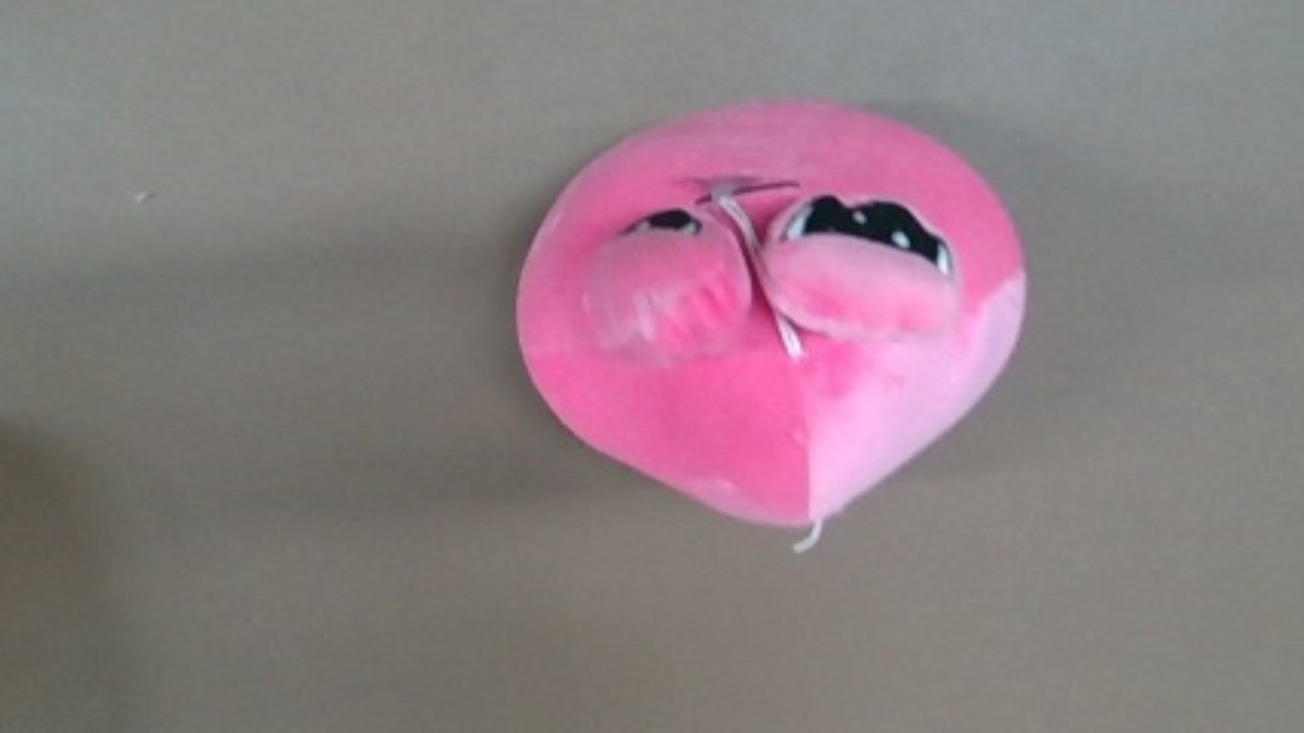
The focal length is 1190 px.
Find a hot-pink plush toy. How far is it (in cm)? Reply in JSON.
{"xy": [771, 294], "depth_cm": 33.6}
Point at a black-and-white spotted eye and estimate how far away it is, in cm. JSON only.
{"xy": [887, 224], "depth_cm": 34.1}
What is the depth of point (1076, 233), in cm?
49.6
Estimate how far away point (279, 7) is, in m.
0.501
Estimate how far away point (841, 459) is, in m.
0.387
